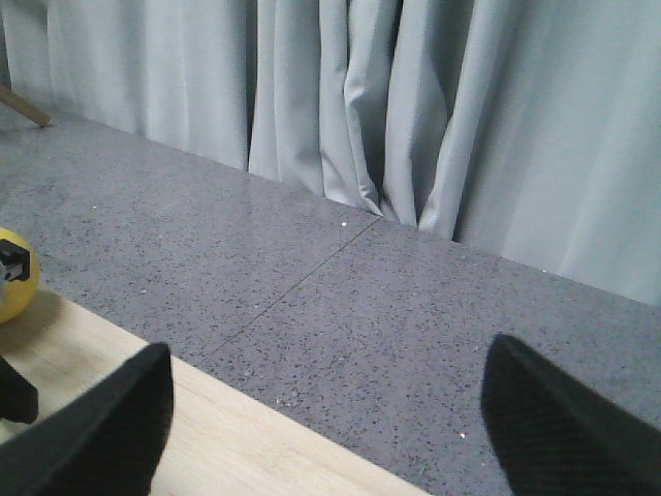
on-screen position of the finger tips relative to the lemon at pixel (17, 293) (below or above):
Below
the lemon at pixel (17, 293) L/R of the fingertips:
Left
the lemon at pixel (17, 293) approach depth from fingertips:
7.4 in
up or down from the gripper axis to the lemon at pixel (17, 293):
Down
